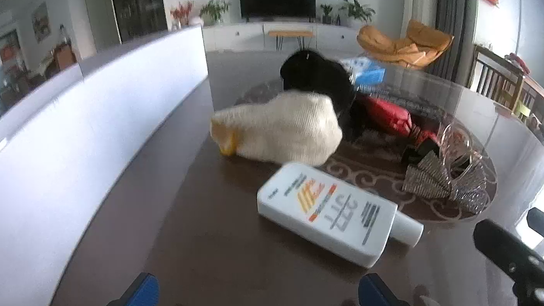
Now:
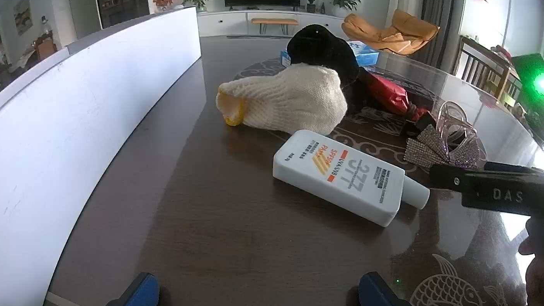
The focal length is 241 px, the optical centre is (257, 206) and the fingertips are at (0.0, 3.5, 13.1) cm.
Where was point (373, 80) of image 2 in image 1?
[371, 104]
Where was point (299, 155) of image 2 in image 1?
[284, 192]
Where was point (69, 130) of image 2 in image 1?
[70, 160]
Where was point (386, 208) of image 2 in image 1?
[369, 250]
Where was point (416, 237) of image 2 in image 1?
[405, 277]
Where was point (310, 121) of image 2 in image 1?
[299, 152]
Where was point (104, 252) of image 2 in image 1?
[100, 277]
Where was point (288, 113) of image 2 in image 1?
[277, 145]
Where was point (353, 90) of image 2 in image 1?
[350, 115]
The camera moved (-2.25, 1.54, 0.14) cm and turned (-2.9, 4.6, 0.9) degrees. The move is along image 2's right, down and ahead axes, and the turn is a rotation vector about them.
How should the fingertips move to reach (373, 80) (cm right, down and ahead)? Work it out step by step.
In image 1: (371, 104)
Lens distortion: too large to triangulate
Estimated depth ≈ 19.0 cm
Right of the camera ≈ 11.2 cm
Down from the camera ≈ -12.2 cm
From the fingertips = (right, down, depth) − fingertips = (11.2, -12.2, 19.0) − (0.0, 3.5, 13.1) = (11.2, -15.7, 5.9) cm
Between the fingers? no
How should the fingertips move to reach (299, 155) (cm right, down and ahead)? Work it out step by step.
In image 1: (284, 192)
Lens distortion: small
With the camera's turn undone = (284, 192) rotated by (2.9, -4.6, -0.9) degrees = (264, 180)
Shift in x = 264 − 299 = -35 px
Pixels from centre = 264 − 257 = 7 px
Depth = (focal length × move right − pixels from centre × move ahead) / shift = (241 × (-2.25) − 7 × 0.14) / (-35) = (-542.25 − 0.98) / (-35) = -543.23 / (-35) = 15.5 cm
Right of the camera ≈ 2.8 cm
Down from the camera ≈ -3.4 cm
From the fingertips = (right, down, depth) − fingertips = (2.8, -3.4, 15.5) − (0.0, 3.5, 13.1) = (2.8, -6.9, 2.4) cm
Between the fingers? no
